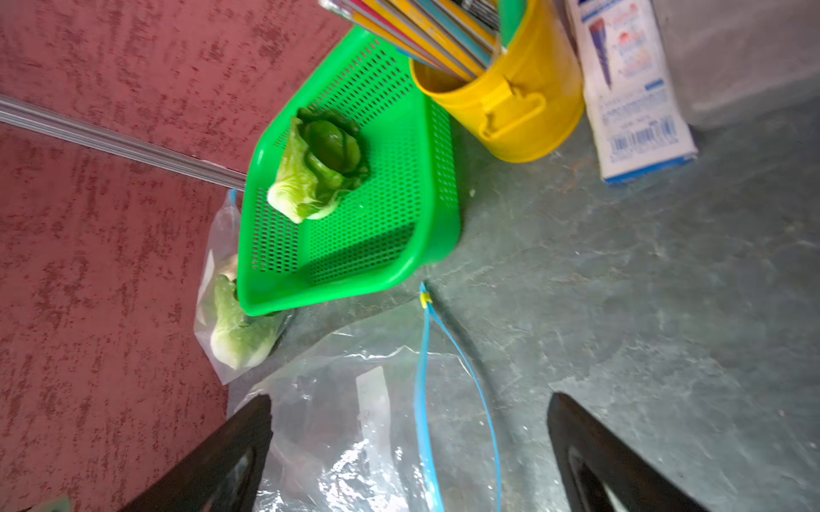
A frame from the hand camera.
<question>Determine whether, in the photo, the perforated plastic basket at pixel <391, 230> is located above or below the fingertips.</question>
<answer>In the photo, the perforated plastic basket at pixel <391, 230> is above the fingertips.</answer>
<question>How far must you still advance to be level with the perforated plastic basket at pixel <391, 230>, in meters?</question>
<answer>0.272 m ahead.</answer>
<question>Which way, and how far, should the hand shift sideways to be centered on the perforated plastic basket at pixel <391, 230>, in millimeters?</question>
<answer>My estimate is 20 mm left.</answer>
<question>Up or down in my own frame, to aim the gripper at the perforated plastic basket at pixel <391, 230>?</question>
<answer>For pointing at the perforated plastic basket at pixel <391, 230>, the required vertical shift in gripper coordinates is down.</answer>
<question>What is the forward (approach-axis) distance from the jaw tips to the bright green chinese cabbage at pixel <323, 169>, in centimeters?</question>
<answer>The bright green chinese cabbage at pixel <323, 169> is 28.7 cm ahead.</answer>
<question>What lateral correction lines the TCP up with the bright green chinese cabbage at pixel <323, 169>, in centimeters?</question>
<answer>Maybe 10.1 cm left.</answer>
